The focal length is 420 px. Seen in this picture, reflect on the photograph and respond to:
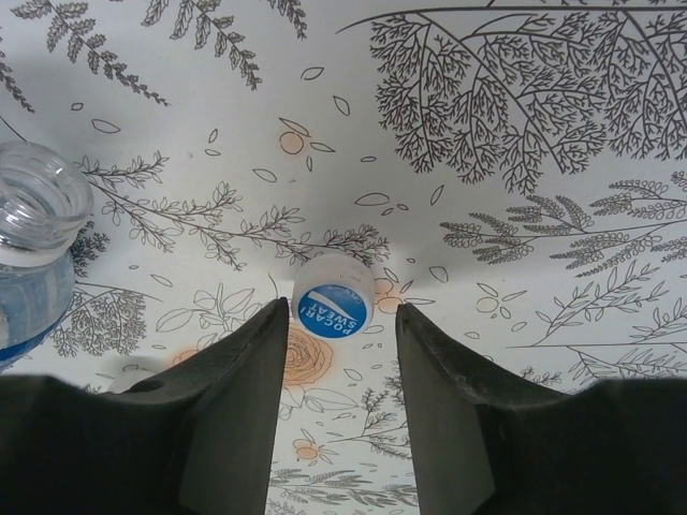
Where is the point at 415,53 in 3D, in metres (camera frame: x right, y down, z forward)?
(0.019, -0.056, 0.116)

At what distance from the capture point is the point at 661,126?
12.3cm

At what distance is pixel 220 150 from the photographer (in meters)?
0.134

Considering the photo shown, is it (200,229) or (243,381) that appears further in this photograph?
(200,229)

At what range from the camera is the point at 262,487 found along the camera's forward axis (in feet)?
0.339

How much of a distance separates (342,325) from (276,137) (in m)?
0.067

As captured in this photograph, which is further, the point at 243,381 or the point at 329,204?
the point at 329,204

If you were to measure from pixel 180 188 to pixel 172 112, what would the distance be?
0.083ft

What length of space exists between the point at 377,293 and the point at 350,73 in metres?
0.079

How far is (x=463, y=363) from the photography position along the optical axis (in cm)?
8.9

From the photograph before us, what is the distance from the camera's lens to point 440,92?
121mm

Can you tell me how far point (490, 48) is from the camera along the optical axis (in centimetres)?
11.5

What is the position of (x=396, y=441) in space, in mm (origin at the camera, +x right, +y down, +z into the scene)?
(26, 93, 211)

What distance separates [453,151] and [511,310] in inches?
2.74

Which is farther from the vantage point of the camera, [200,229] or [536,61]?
[200,229]

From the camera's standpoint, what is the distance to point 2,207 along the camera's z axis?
10.3 cm

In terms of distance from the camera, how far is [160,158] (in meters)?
0.136

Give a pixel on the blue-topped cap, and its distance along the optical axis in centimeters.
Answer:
[333, 304], 14.5 centimeters
